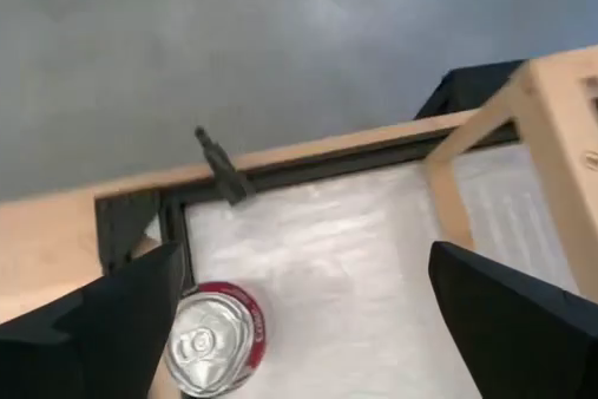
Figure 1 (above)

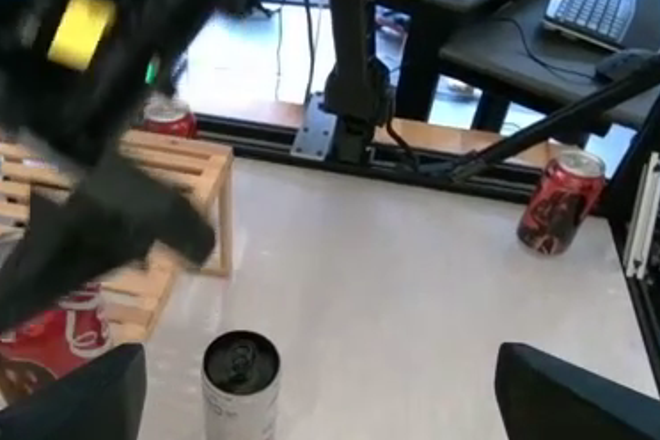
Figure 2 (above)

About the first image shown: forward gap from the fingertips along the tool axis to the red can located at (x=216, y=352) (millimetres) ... 96
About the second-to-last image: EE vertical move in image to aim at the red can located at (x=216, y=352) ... down
